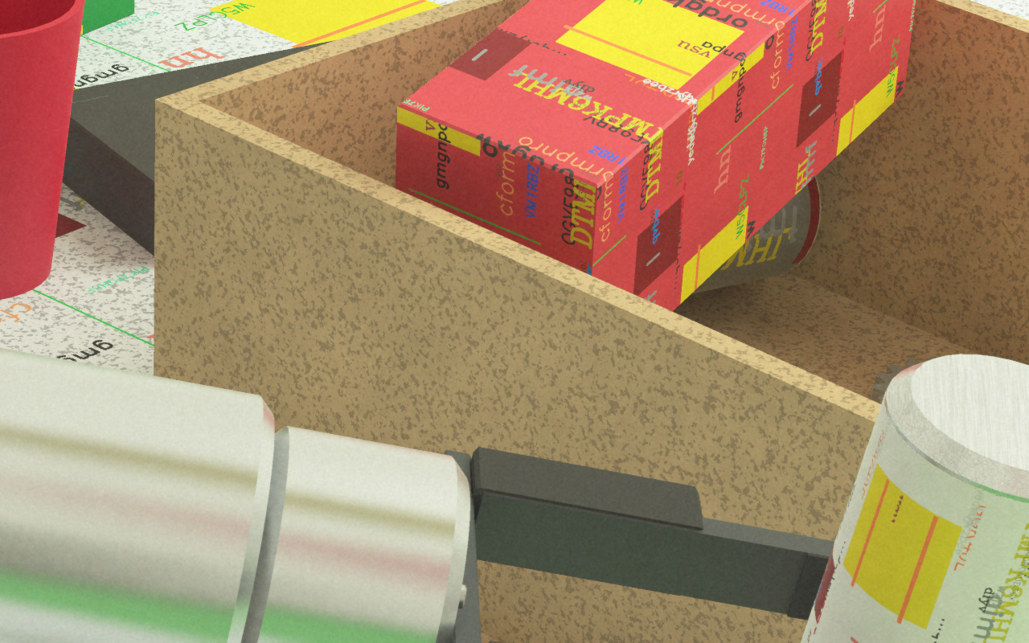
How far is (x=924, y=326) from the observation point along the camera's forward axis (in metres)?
1.22

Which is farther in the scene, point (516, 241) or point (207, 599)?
point (516, 241)

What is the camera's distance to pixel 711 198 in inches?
41.97

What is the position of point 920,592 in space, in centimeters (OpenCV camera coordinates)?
(8.2, 5.5, 72.7)

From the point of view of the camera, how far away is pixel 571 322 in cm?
96.9

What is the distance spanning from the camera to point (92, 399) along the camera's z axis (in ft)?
2.35

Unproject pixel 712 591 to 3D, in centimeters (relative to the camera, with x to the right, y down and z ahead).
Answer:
(4.3, 5.9, 78.5)

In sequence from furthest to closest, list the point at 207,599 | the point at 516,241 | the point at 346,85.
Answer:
the point at 346,85
the point at 516,241
the point at 207,599

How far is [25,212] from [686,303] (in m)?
0.23

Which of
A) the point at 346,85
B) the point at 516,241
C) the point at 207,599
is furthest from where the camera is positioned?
the point at 346,85

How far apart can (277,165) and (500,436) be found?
0.11m

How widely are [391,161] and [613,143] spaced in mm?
146

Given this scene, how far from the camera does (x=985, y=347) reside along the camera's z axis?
3.945 feet

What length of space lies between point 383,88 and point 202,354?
0.349 feet

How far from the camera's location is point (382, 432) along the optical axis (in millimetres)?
1038

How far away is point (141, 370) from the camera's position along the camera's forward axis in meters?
1.17

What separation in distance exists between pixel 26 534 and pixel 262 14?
0.78 meters

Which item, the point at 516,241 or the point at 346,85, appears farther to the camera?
the point at 346,85

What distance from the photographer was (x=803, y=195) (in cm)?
120.2

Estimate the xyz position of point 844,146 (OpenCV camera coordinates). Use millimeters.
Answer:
(105, -56, 1144)

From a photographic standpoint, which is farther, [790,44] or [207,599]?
[790,44]

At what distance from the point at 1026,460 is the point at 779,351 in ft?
1.59

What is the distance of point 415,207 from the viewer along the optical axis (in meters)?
1.00
